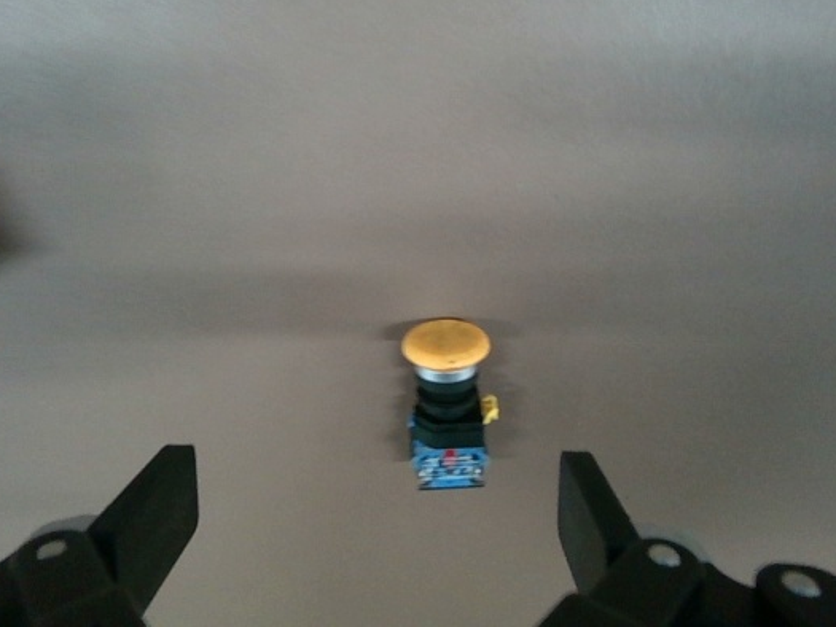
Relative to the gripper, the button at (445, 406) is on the right.
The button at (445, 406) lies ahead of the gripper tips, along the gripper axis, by 12 cm.
